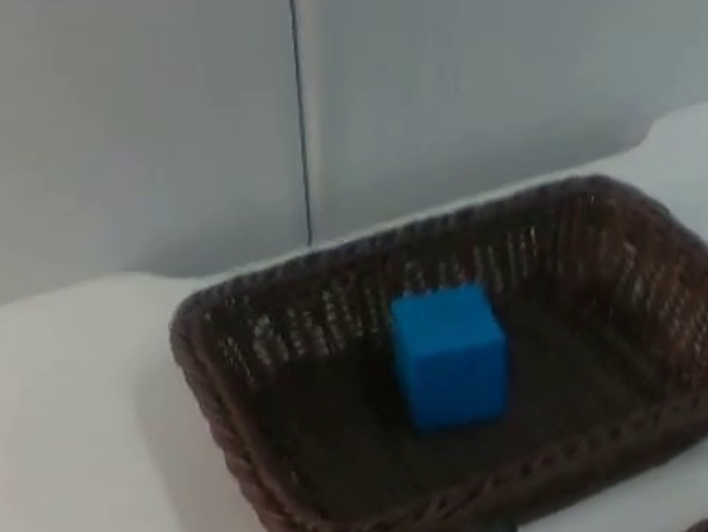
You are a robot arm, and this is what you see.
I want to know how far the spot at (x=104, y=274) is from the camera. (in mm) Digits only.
724
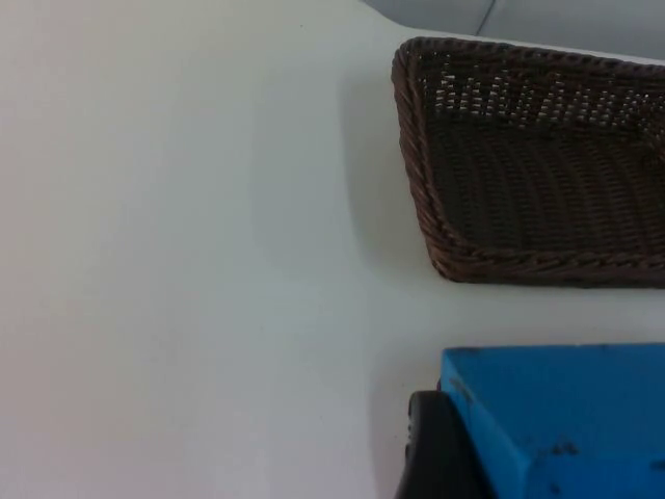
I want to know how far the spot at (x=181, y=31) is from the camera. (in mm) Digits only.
511
